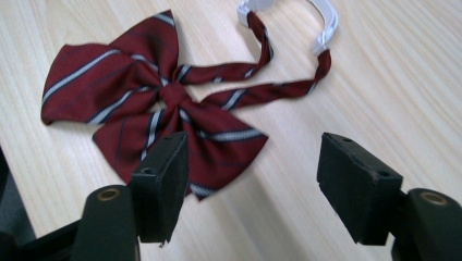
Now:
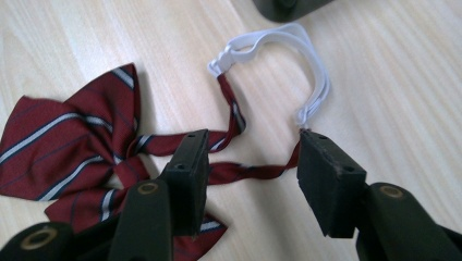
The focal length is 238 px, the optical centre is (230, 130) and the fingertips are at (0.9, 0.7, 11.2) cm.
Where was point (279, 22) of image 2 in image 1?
out of view
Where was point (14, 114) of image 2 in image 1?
[58, 58]
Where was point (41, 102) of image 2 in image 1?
[84, 47]
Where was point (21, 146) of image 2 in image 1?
[66, 81]
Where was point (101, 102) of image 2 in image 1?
[142, 43]
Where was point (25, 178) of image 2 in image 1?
[75, 104]
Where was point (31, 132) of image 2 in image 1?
[75, 69]
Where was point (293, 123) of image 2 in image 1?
[311, 53]
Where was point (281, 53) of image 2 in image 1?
[293, 3]
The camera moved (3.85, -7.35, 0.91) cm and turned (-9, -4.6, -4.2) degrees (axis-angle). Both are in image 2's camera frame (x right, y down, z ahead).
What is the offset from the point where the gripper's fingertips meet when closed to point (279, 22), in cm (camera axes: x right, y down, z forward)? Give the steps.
In image 1: out of view, so can't triangulate
Estimated depth: about 15.4 cm
Right of the camera = (x - centre x) * depth / focal length = (279 - 230) * 15.4 / 238 = 3.2 cm
Down from the camera = (y - centre y) * depth / focal length = (22 - 130) * 15.4 / 238 = -7.0 cm
From the fingertips = (right, down, depth) - fingertips = (3.2, -7.0, 15.4) - (0.9, 0.7, 11.2) = (2.3, -7.7, 4.2) cm
Between the fingers? no
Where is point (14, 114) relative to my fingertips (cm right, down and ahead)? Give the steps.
In image 1: (58, 58)
Lens distortion: small
Without the rotation = (58, 58) rotated by (9, 4.6, 4.2) degrees = (83, 8)
Shift in y = 8 - 114 = -106 px
Pixels from centre = 8 - 130 = -122 px
Depth = (focal length * move down - pixels from centre * move ahead) / shift = (238 * (-7.35) - (-122) * 0.91) / (-106) = (-1749.3 - (-111.02)) / (-106) = -1638.28 / (-106) = 15.5 cm
Right of the camera = (x - centre x) * depth / focal length = (14 - 230) * 15.5 / 238 = -14.1 cm
Down from the camera = (y - centre y) * depth / focal length = (114 - 130) * 15.5 / 238 = -1.0 cm
From the fingertips = (right, down, depth) - fingertips = (-14.1, -1.0, 15.5) - (0.9, 0.7, 11.2) = (-15.0, -1.7, 4.3) cm
Between the fingers? no
